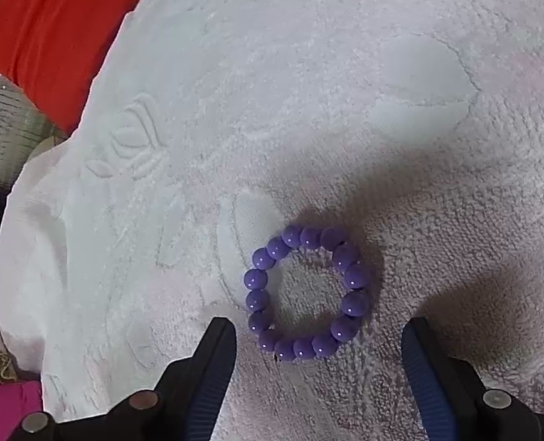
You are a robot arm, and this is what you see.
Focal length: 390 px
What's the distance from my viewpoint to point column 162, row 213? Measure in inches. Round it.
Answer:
9in
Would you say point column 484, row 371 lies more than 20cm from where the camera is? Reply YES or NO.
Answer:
NO
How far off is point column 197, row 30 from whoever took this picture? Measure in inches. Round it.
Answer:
10in
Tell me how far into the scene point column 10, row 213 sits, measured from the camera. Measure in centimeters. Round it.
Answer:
61cm
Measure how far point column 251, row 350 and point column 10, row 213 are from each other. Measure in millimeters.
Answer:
660mm
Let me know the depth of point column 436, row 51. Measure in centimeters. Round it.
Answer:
12cm
